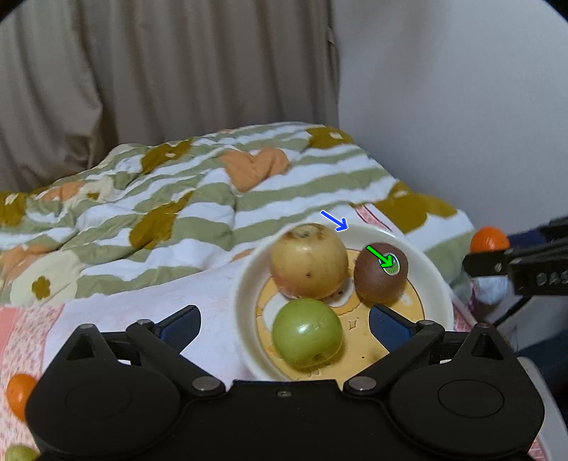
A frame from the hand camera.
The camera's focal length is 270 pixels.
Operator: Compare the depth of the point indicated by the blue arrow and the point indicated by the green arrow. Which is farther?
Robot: Checking the point indicated by the blue arrow against the point indicated by the green arrow, the farther from the camera turns out to be the point indicated by the blue arrow.
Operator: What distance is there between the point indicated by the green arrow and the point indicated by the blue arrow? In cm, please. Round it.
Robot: The estimated distance from the point indicated by the blue arrow to the point indicated by the green arrow is 8 centimetres.
